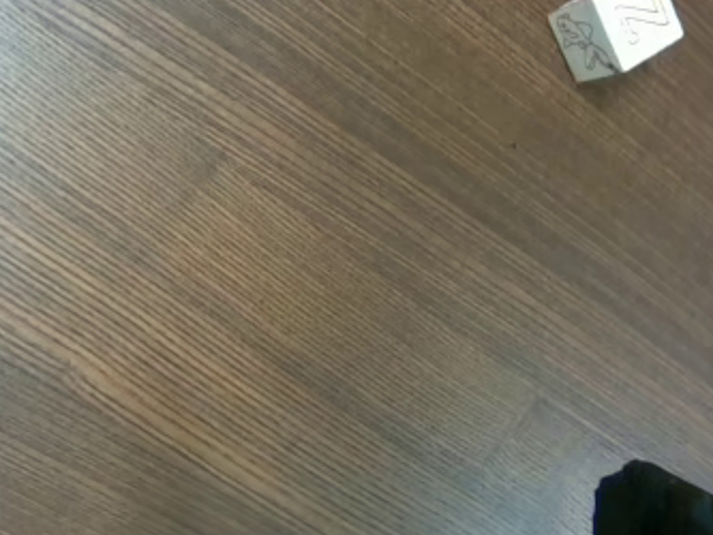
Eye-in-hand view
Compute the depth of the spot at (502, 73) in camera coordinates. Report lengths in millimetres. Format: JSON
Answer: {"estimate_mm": 282}
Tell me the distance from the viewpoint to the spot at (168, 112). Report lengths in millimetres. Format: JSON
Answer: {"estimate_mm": 242}
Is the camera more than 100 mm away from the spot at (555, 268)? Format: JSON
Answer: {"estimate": true}
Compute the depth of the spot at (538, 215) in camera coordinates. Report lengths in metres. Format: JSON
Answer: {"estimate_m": 0.293}
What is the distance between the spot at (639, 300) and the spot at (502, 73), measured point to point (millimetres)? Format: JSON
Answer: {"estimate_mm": 115}
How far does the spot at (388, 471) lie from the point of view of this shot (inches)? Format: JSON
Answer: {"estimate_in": 11.2}
